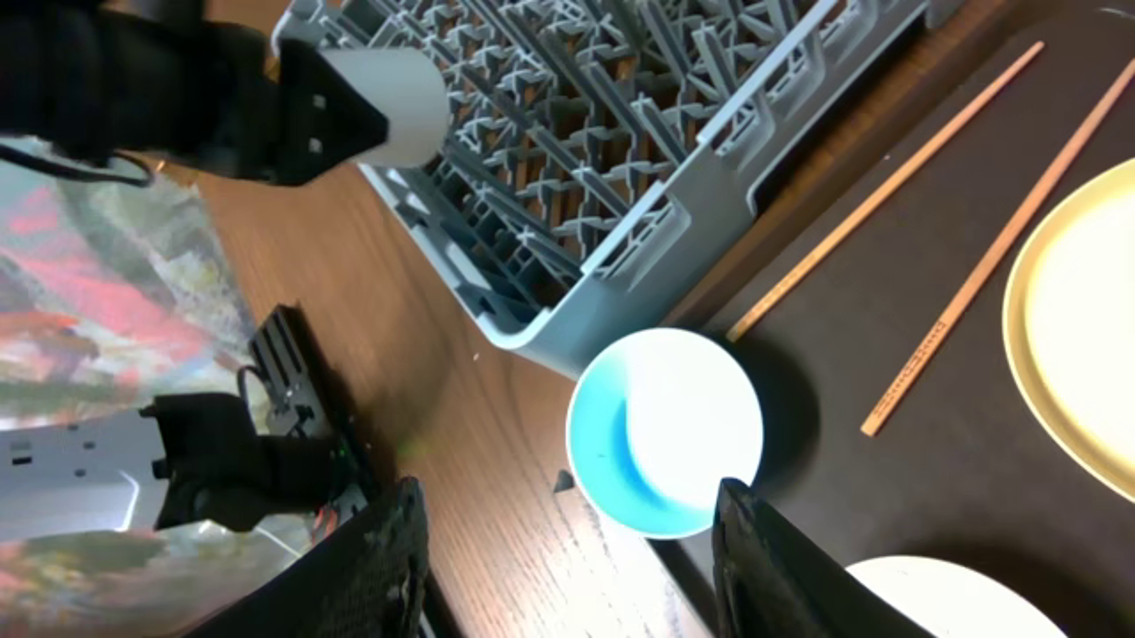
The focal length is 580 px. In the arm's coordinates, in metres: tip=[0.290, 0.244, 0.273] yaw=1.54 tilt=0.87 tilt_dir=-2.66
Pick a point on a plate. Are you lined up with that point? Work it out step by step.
Plate: pixel (1070, 293)
Going straight down, the gripper lands at: (807, 505)
Offset right in the image ≈ 0.136 m
Offset up in the image ≈ 0.103 m
Image right, in the arm's axes = (cos(yaw), sin(yaw)) = (cos(1.54), sin(1.54)) = (0.031, 1.000)
Image up, in the arm's axes = (-sin(yaw), cos(yaw)) = (-1.000, 0.031)
Move = offset right × image right + offset up × image up = 0.136 × (0.031, 1.000) + 0.103 × (-1.000, 0.031) = (-0.099, 0.139) m
New position = tip + move = (0.290, 0.244) + (-0.099, 0.139) = (0.191, 0.383) m
Distance to move = √((-0.099)² + 0.139²) = 0.171 m
Lined up (within 0.02 m)? 0.171 ≥ 0.02, so no
